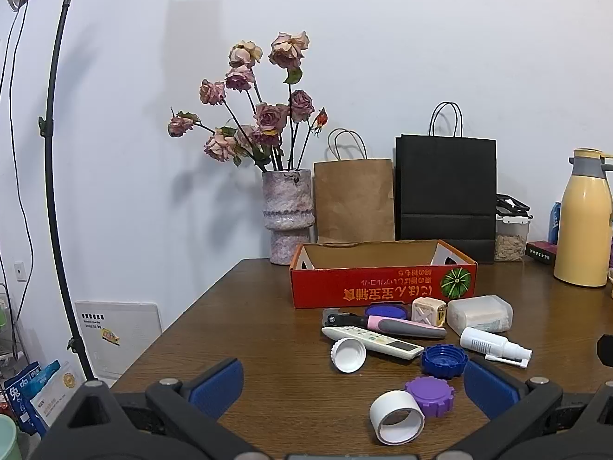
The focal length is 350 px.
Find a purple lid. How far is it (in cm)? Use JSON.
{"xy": [432, 393], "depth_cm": 32.5}
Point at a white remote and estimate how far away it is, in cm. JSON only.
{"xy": [378, 343], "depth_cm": 42.0}
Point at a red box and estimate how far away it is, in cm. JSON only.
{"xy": [360, 274], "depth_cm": 57.8}
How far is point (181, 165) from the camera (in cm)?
90.1
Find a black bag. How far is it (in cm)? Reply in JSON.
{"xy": [445, 178], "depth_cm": 81.8}
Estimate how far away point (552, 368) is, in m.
0.378
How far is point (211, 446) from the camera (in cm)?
6.2
